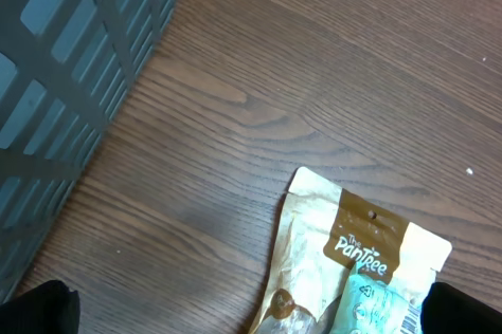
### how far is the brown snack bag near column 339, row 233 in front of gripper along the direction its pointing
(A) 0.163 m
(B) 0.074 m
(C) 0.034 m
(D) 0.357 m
A

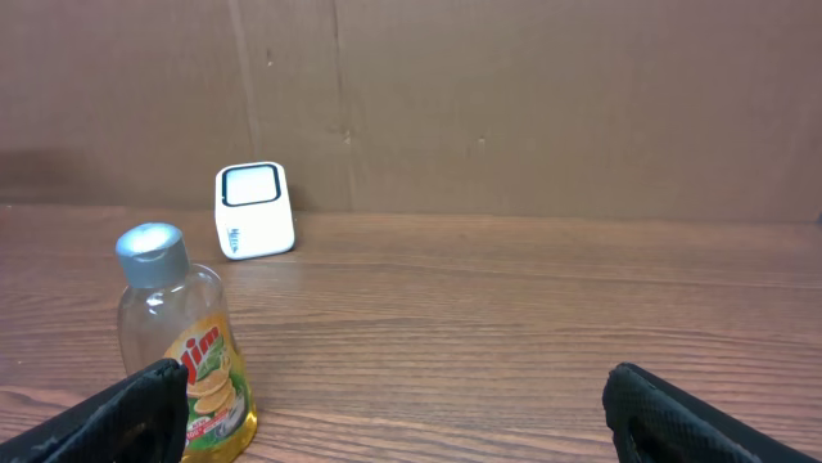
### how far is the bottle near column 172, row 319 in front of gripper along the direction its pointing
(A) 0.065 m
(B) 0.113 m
B

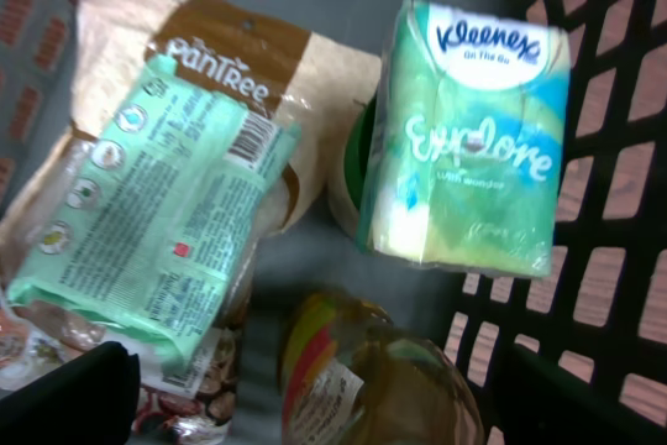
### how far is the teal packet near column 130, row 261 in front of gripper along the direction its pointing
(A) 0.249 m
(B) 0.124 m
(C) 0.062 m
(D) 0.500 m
C

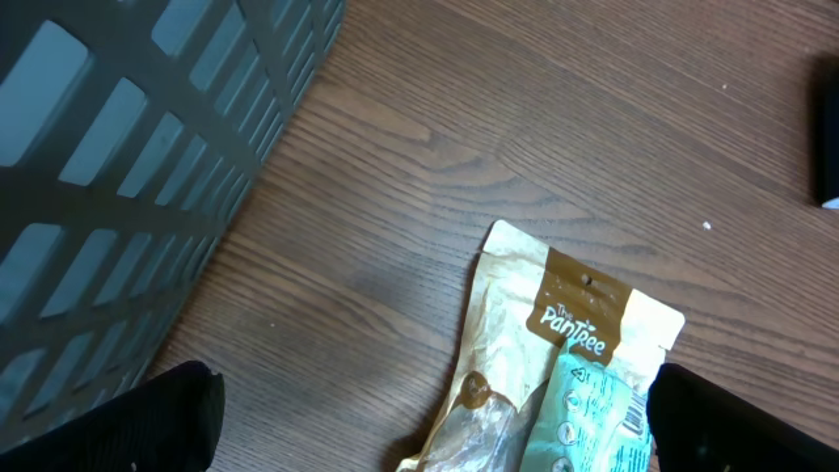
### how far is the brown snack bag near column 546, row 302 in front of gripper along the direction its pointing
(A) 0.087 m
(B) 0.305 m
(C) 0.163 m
C

